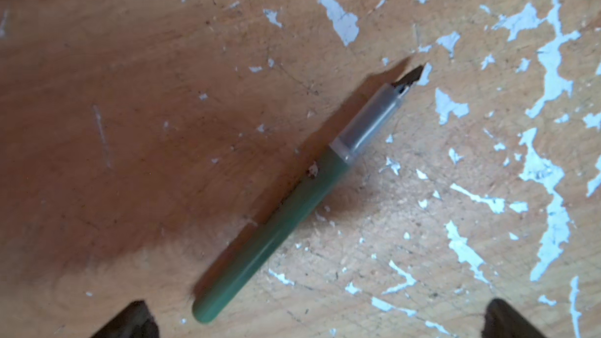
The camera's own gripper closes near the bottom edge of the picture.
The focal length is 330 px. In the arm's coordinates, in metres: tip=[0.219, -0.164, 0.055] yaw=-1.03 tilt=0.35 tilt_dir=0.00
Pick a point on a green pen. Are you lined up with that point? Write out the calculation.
Green pen: pixel (283, 212)
Where the gripper would land: (293, 244)
Gap right in the image ≈ -0.005 m
Gap up in the image ≈ 0.017 m
Image right, in the arm's axes = (cos(yaw), sin(yaw)) = (cos(-1.03), sin(-1.03)) = (0.515, -0.857)
Image up, in the arm's axes = (-sin(yaw), cos(yaw)) = (0.857, 0.515)
Move = gap right × image right + gap up × image up = -0.005 × (0.515, -0.857) + 0.017 × (0.857, 0.515) = (0.012, 0.013) m
New position = tip + move = (0.219, -0.164) + (0.012, 0.013) = (0.231, -0.151) m
Length of the move = √(0.012² + 0.013²) = 0.018 m
Lined up (within 0.02 m)? 0.018 < 0.02, so yes
